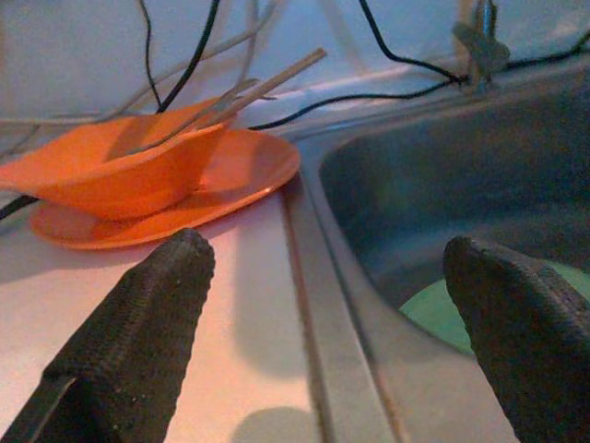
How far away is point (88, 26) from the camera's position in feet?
1.304

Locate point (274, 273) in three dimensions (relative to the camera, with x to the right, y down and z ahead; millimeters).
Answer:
(-14, 27, 201)

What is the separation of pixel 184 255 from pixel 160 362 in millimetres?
25

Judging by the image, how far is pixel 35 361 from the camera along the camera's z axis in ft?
0.592

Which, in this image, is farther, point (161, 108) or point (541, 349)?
point (161, 108)

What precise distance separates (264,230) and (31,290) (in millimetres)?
154

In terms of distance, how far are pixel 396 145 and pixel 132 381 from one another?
0.398 meters

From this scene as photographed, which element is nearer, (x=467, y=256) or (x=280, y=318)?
(x=467, y=256)

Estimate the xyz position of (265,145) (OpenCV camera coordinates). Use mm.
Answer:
(-34, -75, 355)

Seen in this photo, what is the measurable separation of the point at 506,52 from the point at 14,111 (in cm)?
56.8

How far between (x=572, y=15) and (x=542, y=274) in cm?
57.8

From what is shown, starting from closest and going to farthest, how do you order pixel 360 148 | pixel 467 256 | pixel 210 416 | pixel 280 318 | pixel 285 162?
pixel 467 256 → pixel 210 416 → pixel 280 318 → pixel 285 162 → pixel 360 148

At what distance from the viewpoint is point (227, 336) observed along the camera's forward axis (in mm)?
166

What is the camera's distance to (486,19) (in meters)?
0.409

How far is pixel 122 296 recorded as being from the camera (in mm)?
70

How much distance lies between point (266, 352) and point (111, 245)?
148mm

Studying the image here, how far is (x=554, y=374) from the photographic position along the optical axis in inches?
2.52

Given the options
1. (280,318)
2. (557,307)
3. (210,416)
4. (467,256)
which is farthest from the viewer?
(280,318)

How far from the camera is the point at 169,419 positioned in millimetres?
74

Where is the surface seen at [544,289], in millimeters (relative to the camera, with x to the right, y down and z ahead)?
(45, 12, 69)

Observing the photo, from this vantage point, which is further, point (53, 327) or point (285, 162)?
point (285, 162)

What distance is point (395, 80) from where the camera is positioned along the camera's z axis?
1.554ft

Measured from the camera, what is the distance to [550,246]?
1.400 feet
